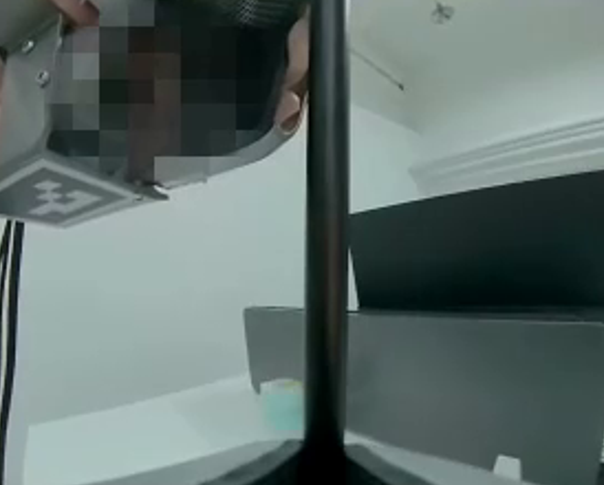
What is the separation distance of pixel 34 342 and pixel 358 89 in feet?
10.170

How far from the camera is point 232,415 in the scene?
73.1 cm

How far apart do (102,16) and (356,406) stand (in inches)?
25.98

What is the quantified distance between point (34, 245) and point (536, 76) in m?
3.937

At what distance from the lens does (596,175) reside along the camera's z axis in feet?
1.438

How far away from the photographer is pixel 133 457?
0.529 meters

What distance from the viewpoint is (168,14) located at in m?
0.132

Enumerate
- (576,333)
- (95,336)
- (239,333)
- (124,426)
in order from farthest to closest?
(239,333) → (95,336) → (124,426) → (576,333)

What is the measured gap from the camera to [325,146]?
3.94 inches

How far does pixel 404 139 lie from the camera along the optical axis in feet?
11.024

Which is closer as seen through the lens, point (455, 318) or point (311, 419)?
point (311, 419)

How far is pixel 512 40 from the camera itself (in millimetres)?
2730

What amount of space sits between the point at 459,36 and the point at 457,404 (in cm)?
375.3

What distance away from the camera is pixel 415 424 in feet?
1.614

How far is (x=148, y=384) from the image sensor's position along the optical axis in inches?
55.70

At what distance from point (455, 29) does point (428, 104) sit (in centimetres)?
83.4

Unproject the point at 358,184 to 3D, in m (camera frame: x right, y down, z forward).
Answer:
(0.456, -0.483, 2.699)

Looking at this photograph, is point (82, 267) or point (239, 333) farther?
point (239, 333)

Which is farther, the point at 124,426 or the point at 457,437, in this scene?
the point at 124,426

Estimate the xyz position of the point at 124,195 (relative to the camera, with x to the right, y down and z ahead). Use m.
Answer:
(-0.088, -0.025, 0.155)

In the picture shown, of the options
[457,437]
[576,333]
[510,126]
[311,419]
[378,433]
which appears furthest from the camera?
[510,126]

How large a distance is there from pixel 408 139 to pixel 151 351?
124.27 inches

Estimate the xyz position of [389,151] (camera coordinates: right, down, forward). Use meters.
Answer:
(0.830, -0.892, 3.128)
